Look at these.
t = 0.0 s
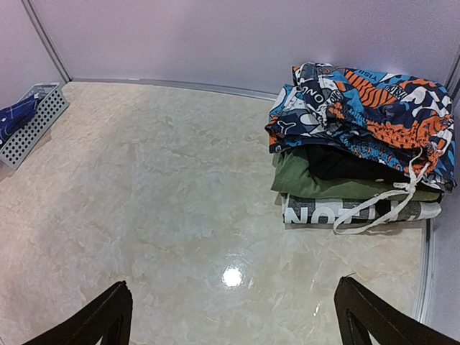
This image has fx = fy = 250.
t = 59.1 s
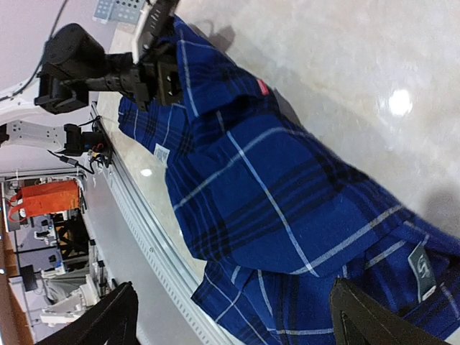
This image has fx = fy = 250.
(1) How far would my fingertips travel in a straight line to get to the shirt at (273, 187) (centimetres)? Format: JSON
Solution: {"result_cm": 9.5}
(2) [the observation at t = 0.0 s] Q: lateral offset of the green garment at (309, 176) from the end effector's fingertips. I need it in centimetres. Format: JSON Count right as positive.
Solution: {"right_cm": 10.4}
